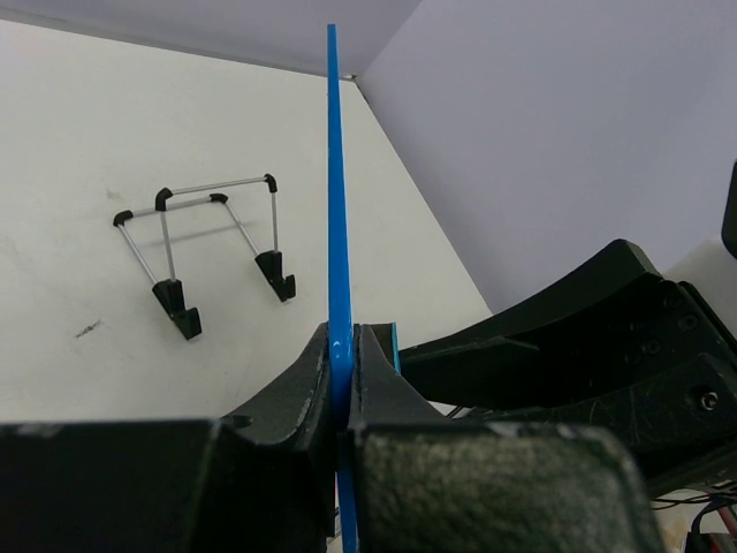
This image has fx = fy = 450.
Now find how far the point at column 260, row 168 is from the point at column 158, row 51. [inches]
Roughly 9.2 inches in a straight line.
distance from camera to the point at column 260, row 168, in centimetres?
70.5 centimetres.
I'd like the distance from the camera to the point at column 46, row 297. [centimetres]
Estimated at 43.3 centimetres.
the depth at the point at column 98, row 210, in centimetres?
Close to 50.7 centimetres.
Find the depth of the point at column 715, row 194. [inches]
That's 27.6 inches.
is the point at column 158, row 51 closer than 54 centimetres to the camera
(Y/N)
N
